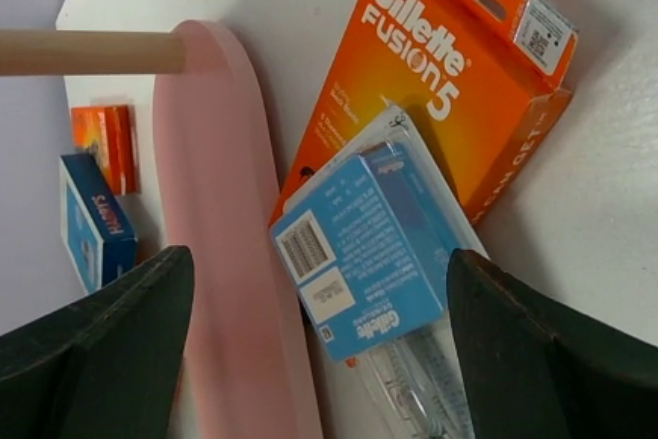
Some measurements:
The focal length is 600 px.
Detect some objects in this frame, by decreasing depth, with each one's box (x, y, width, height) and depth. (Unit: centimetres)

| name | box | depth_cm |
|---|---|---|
| small orange box | [71, 106, 68, 89] | 65.4 |
| blue box | [61, 153, 77, 141] | 60.1 |
| blue box | [272, 142, 188, 218] | 23.9 |

